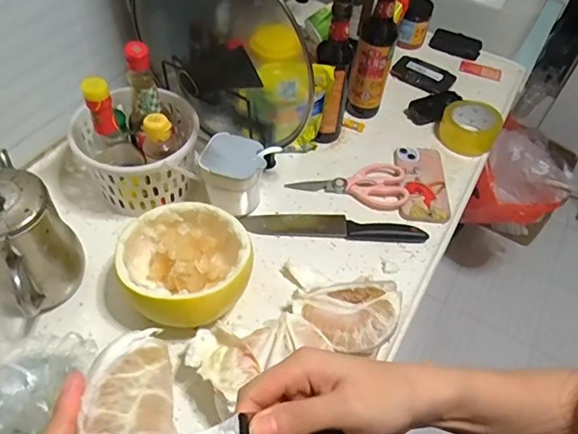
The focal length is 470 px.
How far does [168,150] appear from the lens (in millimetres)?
674

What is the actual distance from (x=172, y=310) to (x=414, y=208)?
0.405 metres

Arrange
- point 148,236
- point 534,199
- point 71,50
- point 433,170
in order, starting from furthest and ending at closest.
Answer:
point 534,199, point 433,170, point 71,50, point 148,236

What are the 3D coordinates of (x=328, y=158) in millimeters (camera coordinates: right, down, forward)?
(70, -102, 831)

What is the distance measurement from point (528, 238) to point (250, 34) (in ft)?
4.517

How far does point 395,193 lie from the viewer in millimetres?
762

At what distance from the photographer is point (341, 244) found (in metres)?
0.713

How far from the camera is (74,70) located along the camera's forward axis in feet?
2.316

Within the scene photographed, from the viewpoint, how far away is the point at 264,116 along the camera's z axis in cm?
74.5

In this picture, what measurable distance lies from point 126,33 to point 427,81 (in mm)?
592

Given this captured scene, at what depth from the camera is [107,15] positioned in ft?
2.298

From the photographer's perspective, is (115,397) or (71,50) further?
(71,50)

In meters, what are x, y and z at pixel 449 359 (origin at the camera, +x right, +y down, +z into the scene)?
(0.542, 0.483, 1.607)

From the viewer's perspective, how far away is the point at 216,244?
64.2 cm

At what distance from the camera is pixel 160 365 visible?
245 millimetres

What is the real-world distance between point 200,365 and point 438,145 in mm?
576

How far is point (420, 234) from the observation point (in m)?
0.717

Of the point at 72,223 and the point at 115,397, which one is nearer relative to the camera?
the point at 115,397

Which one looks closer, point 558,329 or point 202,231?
point 202,231

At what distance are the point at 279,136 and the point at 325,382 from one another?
0.546m

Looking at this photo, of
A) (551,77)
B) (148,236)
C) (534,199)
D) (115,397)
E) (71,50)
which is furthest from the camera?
(551,77)

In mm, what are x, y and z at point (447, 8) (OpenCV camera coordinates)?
(360, -475, 1081)

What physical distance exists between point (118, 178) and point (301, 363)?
0.452 meters
